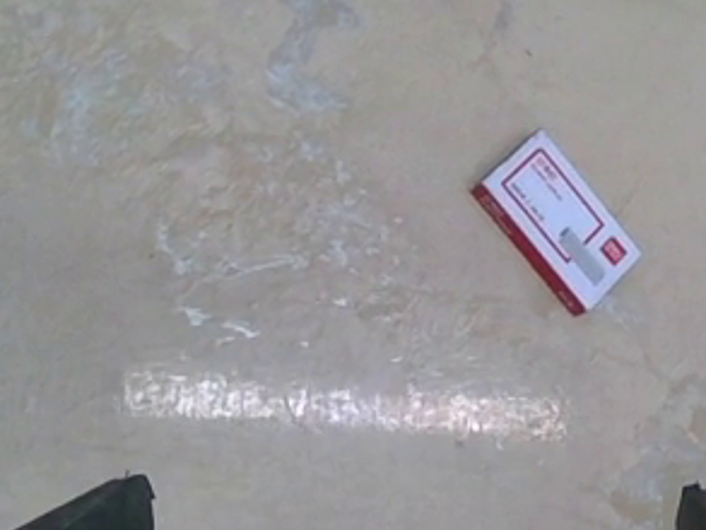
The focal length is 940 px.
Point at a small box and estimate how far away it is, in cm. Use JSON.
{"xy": [560, 220], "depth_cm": 38.4}
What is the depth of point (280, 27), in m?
0.36
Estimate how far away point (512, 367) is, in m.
0.38
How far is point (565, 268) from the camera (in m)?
0.38
